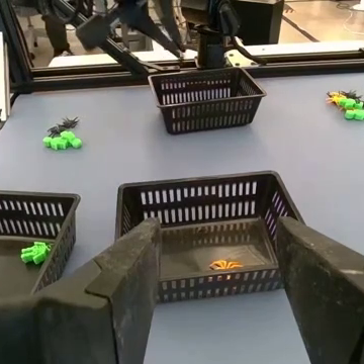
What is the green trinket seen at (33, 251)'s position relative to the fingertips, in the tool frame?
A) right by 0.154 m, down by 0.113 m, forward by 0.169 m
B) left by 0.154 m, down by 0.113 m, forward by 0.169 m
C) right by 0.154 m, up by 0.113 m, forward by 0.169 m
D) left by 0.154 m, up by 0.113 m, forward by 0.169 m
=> B
